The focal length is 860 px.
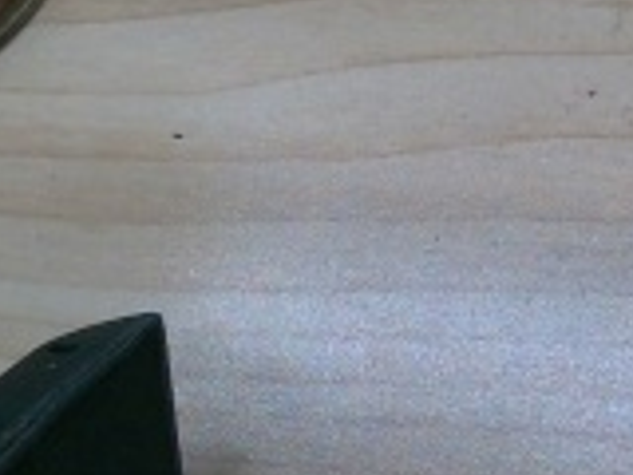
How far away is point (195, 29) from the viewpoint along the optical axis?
0.658ft

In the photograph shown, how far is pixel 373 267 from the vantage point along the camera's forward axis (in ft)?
0.519

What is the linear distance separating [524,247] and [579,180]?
19 mm

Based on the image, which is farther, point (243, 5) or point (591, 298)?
point (243, 5)

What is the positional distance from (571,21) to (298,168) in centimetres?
6.8

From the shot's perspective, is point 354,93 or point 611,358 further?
point 354,93

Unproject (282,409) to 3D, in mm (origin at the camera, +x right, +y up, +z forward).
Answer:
(-5, -29, 147)

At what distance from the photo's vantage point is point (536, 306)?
5.82 inches

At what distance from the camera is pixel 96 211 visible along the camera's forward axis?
0.177 m

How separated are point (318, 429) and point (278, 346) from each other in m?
0.017

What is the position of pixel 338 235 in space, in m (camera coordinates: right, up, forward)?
(0.005, 0.000, 0.163)

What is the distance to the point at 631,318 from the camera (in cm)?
14.3

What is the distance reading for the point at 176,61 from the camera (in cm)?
19.6

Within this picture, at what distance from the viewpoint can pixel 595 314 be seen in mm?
145

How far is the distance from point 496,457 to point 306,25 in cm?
10.6

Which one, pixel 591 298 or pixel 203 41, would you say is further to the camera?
pixel 203 41

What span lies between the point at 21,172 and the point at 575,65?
0.374ft

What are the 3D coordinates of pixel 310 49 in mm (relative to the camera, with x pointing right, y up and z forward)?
(0, 40, 191)

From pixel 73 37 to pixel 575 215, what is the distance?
119mm

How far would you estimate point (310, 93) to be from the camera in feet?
0.604

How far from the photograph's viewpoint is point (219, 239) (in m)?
0.168
